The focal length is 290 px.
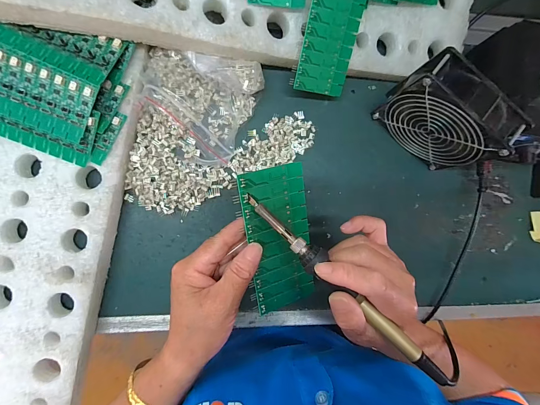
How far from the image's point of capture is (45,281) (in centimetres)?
30.6

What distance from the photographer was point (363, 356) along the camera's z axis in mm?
285

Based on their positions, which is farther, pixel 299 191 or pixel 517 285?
pixel 517 285

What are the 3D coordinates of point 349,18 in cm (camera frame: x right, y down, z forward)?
(8.9, -20.7, 32.1)

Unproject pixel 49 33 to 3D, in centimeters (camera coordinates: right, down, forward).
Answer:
(-22.0, -16.8, 28.5)

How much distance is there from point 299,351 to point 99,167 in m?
0.294

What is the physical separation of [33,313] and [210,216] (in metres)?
0.211

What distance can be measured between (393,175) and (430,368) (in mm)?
242

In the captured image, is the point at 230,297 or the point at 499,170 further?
the point at 499,170

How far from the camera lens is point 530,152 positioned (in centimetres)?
34.8

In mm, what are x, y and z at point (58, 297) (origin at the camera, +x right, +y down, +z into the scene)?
(-229, 102, 310)

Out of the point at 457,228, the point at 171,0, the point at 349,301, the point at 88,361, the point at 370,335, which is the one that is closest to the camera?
the point at 349,301

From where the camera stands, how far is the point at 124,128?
32.0 centimetres

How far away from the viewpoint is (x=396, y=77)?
14.16 inches

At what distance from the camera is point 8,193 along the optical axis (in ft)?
0.994

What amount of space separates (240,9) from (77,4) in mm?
154

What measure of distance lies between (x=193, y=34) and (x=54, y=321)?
1.109 feet

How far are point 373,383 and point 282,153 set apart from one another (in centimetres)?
26.1

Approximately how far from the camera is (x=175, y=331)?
0.235 metres

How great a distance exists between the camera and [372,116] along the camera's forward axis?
383mm

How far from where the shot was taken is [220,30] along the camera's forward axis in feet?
0.997

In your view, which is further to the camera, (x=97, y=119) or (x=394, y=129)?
(x=394, y=129)

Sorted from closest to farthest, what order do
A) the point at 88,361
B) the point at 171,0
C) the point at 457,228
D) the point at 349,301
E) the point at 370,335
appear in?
the point at 349,301 < the point at 370,335 < the point at 171,0 < the point at 88,361 < the point at 457,228
